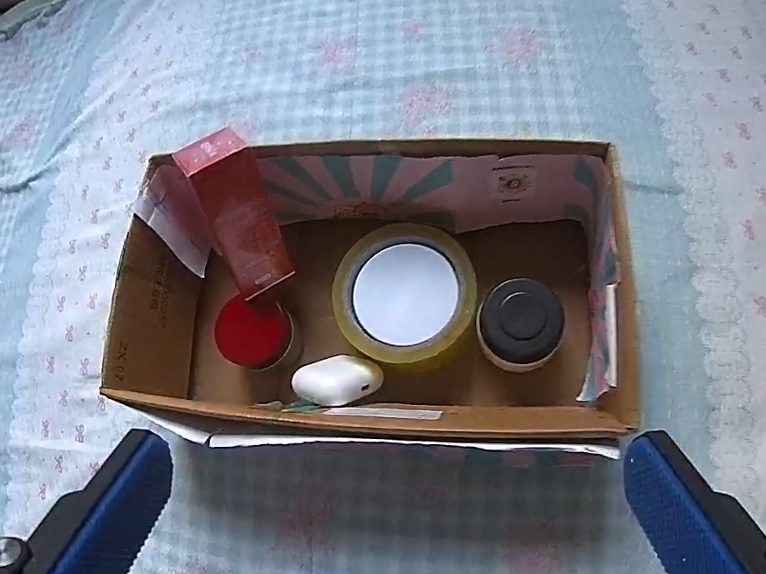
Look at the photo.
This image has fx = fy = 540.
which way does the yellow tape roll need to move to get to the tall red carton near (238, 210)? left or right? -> left
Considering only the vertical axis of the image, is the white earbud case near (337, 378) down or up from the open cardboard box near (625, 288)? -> down
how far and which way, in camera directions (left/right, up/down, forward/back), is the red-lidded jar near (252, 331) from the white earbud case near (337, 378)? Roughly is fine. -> left: 61 millimetres, up: 26 millimetres, forward: 27 millimetres
